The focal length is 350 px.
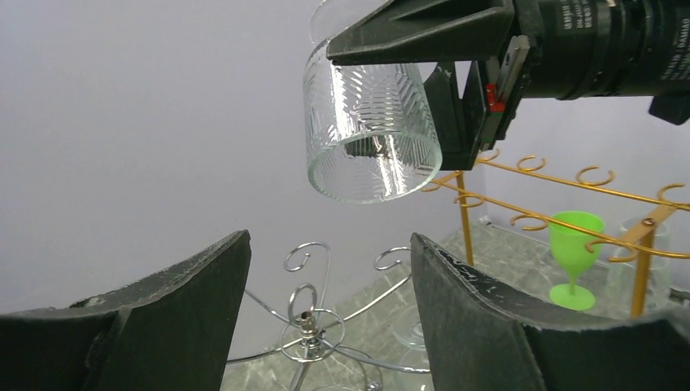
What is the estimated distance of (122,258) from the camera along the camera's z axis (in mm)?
567

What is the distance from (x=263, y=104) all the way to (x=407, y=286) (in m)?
0.506

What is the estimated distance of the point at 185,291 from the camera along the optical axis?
0.289 feet

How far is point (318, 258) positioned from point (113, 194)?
39.9 centimetres

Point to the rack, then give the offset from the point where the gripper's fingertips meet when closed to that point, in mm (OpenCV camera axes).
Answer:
[309,326], offset (-22, 87, 137)

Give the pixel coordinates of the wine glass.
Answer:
(370, 130)

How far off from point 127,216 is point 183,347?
0.560m

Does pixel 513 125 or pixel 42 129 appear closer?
pixel 42 129

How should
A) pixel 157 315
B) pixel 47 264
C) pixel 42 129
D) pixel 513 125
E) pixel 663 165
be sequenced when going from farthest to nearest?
pixel 513 125, pixel 663 165, pixel 47 264, pixel 42 129, pixel 157 315

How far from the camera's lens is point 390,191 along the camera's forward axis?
196 mm

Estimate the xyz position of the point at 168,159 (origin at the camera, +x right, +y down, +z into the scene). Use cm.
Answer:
(-28.5, -6.3, 56.9)

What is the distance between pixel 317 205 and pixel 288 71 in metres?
0.268

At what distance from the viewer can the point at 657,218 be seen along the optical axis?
31.2 cm

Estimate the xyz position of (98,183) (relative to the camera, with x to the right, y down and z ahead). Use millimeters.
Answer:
(-372, -21, 527)

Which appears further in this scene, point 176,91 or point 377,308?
point 377,308

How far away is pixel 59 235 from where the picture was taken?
1.695 feet

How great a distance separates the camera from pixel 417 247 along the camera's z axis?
0.134 m

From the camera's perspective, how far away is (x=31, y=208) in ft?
1.616

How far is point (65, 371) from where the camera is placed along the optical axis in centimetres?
5.4
